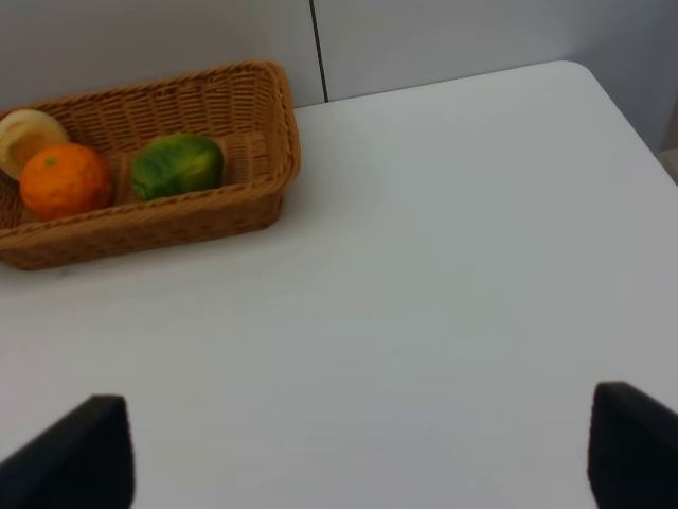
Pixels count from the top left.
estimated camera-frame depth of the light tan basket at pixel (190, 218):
518 millimetres
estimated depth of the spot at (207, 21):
608 millimetres
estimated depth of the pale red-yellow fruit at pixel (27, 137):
571 millimetres
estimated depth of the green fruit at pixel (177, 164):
529 millimetres
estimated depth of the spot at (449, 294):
483 millimetres
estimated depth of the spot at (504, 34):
659 millimetres
